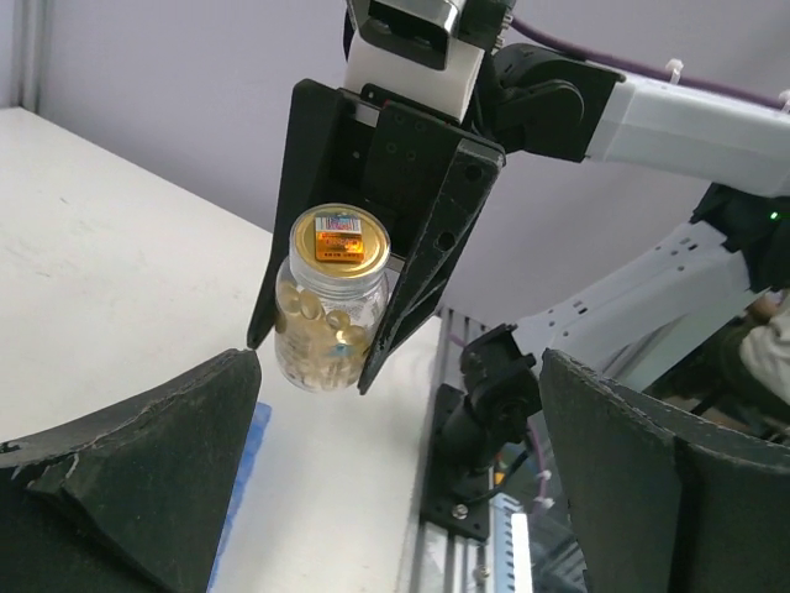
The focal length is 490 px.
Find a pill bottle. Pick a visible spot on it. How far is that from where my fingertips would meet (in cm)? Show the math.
Where the fingertips would meet: at (395, 360), depth: about 14.9 cm
Pill bottle: at (333, 290), depth: about 18.6 cm
Ahead = object depth - fingertip depth = 18.6 - 14.9 = 3.7 cm
Right of the fingertips: about -2.4 cm
Down from the fingertips: about -2.2 cm
Distance = sqrt(ahead^2 + right^2 + down^2) = sqrt(3.7^2 + (-2.4)^2 + (-2.2)^2) = 4.9 cm
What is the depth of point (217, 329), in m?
0.515
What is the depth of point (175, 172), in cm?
75.2
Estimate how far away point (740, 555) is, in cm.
6.2
